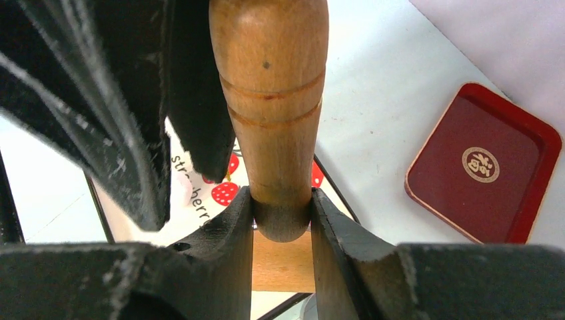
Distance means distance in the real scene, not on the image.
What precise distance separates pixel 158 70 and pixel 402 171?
1.284 ft

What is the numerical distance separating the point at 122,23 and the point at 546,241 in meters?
0.516

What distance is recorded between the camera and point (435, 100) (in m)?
0.456

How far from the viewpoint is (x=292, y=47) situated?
63 millimetres

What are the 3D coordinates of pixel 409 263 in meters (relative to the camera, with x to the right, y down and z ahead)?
(0.014, 0.012, 0.032)

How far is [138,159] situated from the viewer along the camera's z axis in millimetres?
74

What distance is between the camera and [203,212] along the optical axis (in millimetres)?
358

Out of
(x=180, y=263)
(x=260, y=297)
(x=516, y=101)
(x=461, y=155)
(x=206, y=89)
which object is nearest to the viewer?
(x=180, y=263)

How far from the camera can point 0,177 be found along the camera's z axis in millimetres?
358

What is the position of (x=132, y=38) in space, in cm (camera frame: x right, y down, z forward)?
(-2.9, -2.4, 5.4)

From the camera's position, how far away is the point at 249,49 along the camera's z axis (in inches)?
2.45

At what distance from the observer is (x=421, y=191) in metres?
0.391

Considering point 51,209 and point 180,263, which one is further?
point 51,209

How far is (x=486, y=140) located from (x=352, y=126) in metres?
0.208

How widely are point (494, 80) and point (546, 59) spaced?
7.8cm

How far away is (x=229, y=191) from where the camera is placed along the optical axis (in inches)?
14.59

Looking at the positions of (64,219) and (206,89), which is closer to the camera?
(206,89)

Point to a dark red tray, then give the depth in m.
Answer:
(484, 167), 0.413 m
